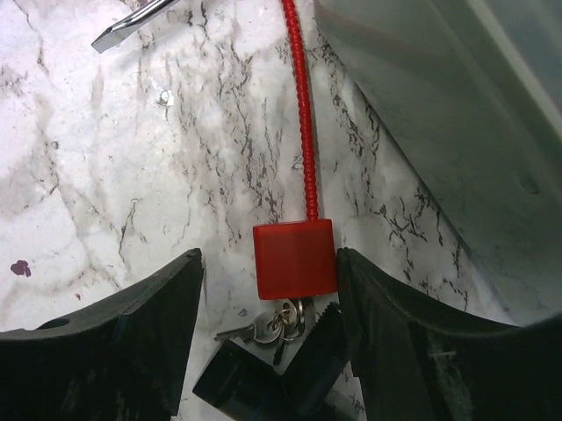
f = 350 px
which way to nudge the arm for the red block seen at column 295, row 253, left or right right
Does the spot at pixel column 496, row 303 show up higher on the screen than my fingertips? no
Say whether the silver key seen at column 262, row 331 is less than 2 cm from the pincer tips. no
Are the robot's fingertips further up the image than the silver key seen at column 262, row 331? yes
